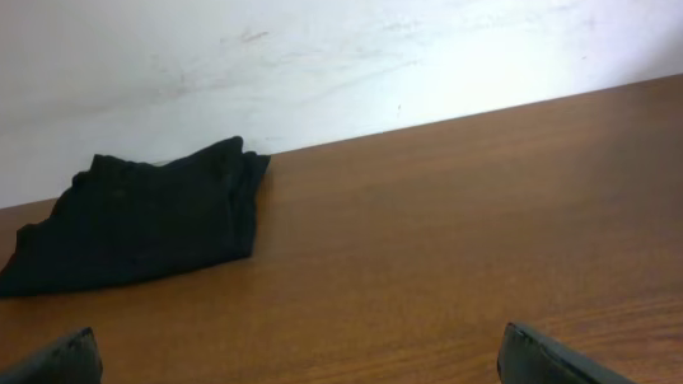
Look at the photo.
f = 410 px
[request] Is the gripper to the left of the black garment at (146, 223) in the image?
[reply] no
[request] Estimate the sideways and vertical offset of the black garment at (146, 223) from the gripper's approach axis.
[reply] Go 0.183 meters to the left and 0.163 meters down.
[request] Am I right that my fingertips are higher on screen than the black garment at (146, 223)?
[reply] No.
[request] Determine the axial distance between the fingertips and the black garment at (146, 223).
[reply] 0.352 meters more.
